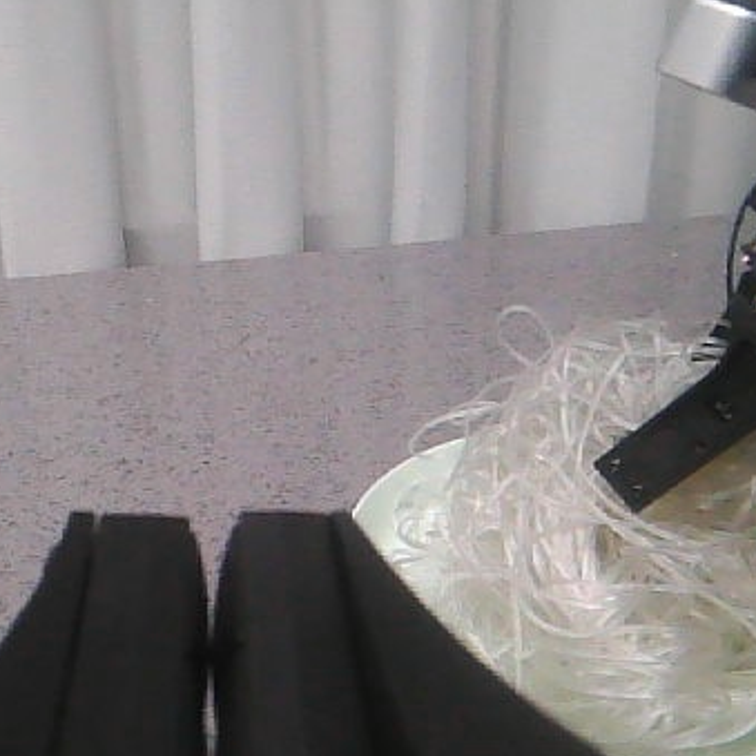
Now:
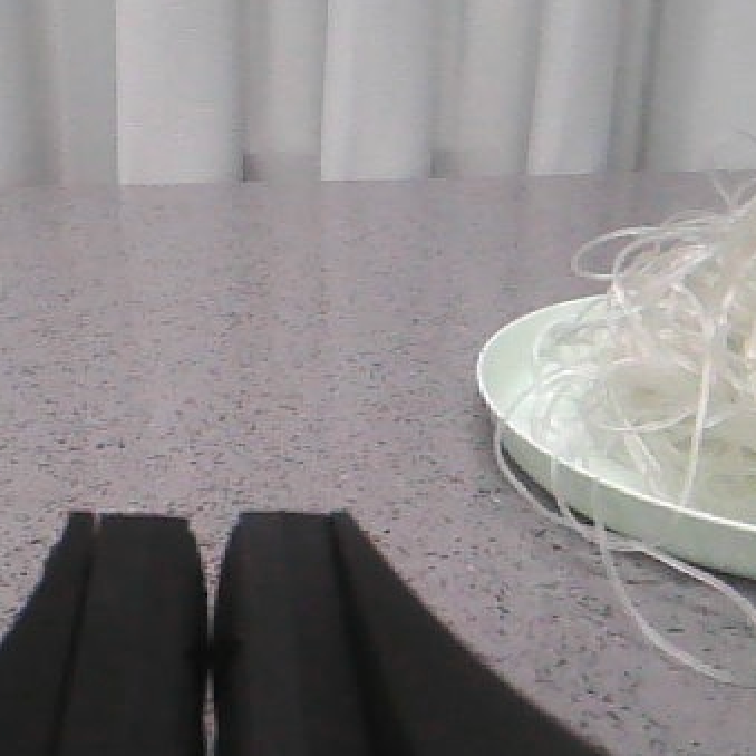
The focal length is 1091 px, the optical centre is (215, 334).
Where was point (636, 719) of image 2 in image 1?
out of view
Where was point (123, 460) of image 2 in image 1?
hidden
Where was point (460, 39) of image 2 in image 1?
[321, 116]
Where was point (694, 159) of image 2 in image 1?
[544, 214]
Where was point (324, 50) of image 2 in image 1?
[193, 134]
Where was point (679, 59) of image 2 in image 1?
[524, 122]
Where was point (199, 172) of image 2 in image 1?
[83, 258]
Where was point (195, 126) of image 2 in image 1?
[74, 215]
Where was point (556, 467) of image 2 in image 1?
hidden
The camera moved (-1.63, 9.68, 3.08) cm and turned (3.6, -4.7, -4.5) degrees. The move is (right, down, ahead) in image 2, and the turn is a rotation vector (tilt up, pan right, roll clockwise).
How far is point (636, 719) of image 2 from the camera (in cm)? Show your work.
Same point in image 1: out of view, so can't triangulate
Depth: about 23.5 cm
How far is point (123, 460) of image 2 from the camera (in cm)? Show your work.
Same point in image 1: hidden, so can't triangulate
Depth: about 35.3 cm
